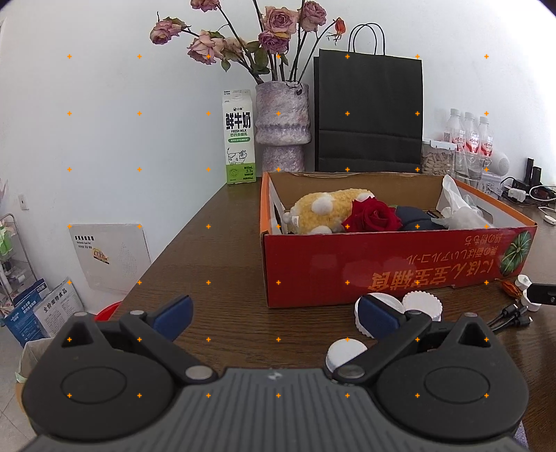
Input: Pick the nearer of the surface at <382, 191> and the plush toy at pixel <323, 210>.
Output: The plush toy at pixel <323, 210>
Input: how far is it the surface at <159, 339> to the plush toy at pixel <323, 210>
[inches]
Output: 8.4 inches
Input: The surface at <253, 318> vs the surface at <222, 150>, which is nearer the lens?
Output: The surface at <253, 318>
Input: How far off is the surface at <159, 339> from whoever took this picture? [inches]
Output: 2.8 inches
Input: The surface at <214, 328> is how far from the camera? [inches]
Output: 7.8 inches
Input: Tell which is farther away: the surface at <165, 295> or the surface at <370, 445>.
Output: The surface at <165, 295>
